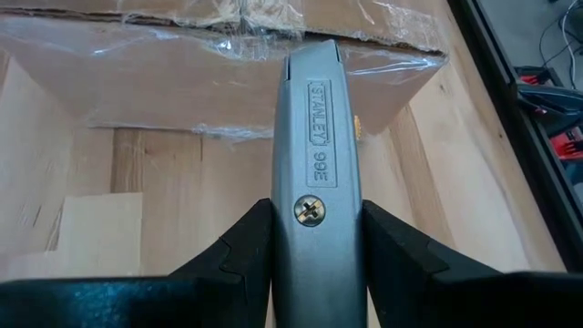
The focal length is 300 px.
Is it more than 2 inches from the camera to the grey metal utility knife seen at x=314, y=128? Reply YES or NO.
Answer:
YES
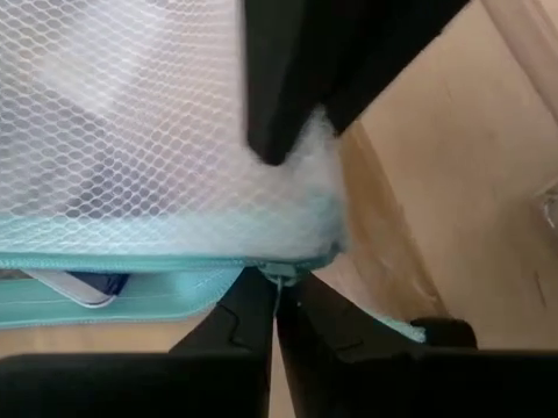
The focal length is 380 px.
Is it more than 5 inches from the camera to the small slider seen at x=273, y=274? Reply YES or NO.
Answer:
NO
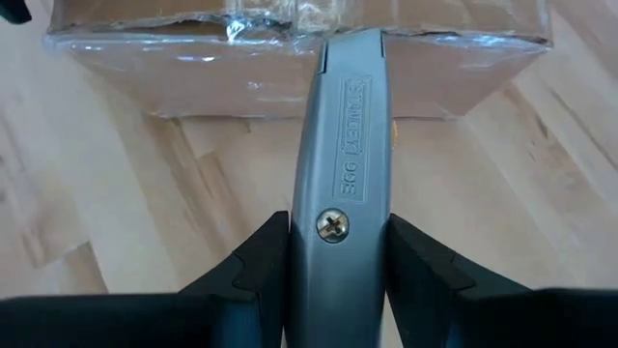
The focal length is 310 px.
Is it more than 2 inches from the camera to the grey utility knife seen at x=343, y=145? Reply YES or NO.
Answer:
YES
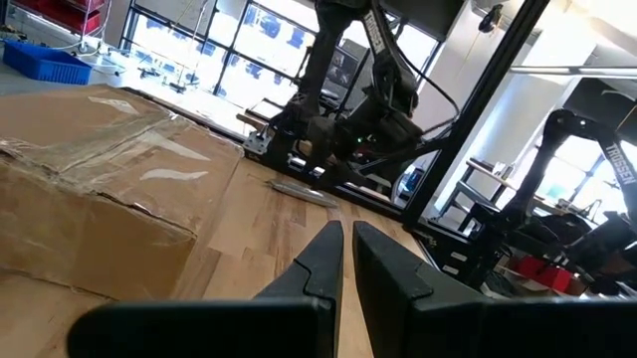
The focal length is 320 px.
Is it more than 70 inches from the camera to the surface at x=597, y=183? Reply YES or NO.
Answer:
YES
